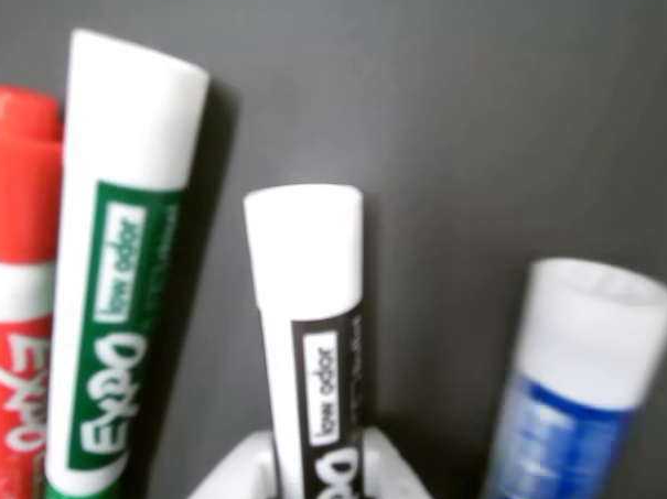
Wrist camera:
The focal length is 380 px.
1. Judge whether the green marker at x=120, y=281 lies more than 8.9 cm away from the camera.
No
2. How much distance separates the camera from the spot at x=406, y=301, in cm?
About 7.7 cm
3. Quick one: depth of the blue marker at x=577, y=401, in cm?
About 5.8 cm
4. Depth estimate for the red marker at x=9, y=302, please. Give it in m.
About 0.070 m
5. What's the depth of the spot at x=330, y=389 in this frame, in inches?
About 2.6 in
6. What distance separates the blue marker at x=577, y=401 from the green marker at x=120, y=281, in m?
About 0.076 m
